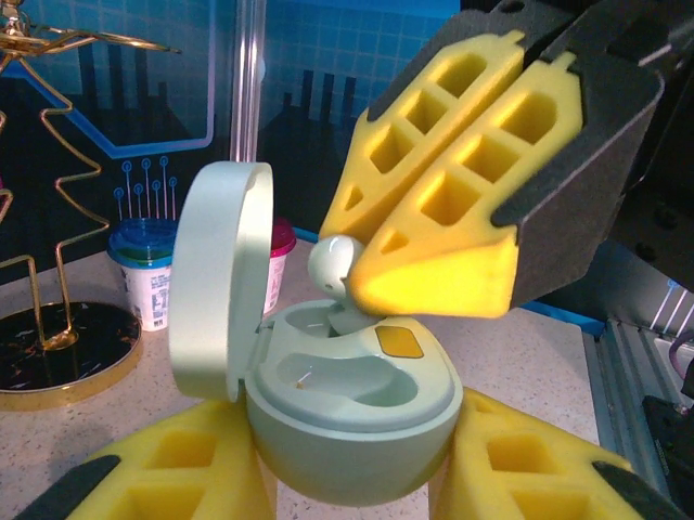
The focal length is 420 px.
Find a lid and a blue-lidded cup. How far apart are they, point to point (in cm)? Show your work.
Lid: at (220, 265), depth ≈ 5.4 cm
Blue-lidded cup: at (141, 243), depth ≈ 44.6 cm
Difference in the image plane ≈ 20.3 cm
Depth difference = 44.6 - 5.4 = 39.2 cm
Distance = √(difference in the image plane² + depth difference²) = √(20.3² + 39.2²) = 44.1 cm
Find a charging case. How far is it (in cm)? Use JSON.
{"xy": [352, 412], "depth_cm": 6.2}
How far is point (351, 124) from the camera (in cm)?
77.4
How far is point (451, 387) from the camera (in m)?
0.072
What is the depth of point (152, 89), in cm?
65.0
